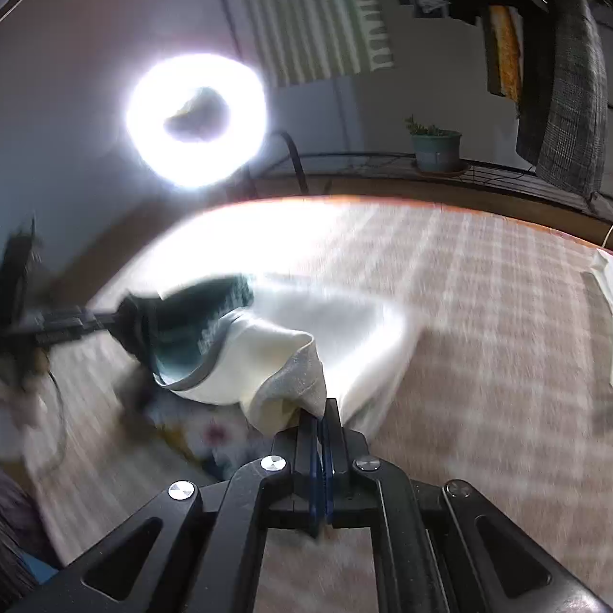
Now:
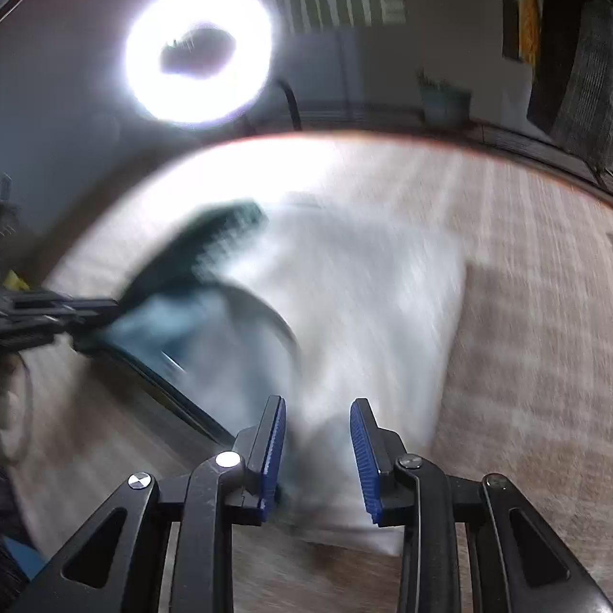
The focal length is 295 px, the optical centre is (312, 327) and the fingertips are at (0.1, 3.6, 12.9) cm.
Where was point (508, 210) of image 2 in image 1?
[475, 269]
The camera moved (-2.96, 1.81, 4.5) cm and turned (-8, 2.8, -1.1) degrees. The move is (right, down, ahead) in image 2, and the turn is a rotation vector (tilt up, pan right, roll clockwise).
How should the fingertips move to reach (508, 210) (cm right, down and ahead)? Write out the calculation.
Same point in image 1: (475, 269)
Lens distortion: too large to triangulate
Depth ≈ 21.8 cm
Right of the camera ≈ 18.6 cm
Down from the camera ≈ -11.2 cm
Offset = (right, down, depth) - fingertips = (18.6, -11.2, 21.8) - (0.1, 3.6, 12.9) = (18.5, -14.8, 8.9) cm
Between the fingers? no
